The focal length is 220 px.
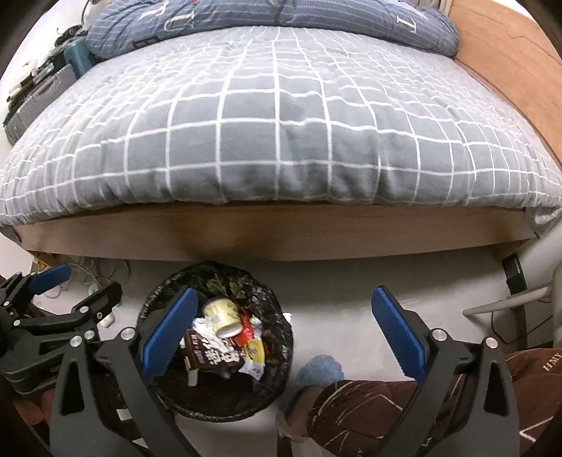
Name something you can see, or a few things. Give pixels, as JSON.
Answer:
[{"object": "blue striped pillow", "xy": [274, 21]}]

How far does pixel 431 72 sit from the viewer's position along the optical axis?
0.326 metres

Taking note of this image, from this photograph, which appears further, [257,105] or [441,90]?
[441,90]

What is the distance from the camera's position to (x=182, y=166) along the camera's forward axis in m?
0.165

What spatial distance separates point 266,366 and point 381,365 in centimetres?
38.4

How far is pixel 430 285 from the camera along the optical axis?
609 mm

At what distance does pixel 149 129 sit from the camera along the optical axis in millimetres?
158

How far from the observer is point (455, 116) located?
0.197 meters

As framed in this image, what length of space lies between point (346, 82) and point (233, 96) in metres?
0.132

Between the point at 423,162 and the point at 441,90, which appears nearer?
the point at 423,162

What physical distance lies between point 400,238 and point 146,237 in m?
0.411

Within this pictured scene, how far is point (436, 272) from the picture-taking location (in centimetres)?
63.2

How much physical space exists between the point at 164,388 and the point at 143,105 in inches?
16.84

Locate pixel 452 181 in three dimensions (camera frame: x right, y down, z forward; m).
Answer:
(0.183, -0.052, 0.182)

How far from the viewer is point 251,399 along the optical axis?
0.269 m

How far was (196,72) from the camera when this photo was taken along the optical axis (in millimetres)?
221

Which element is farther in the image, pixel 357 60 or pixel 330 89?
pixel 357 60

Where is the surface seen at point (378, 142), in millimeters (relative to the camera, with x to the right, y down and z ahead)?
(83, -77, 171)
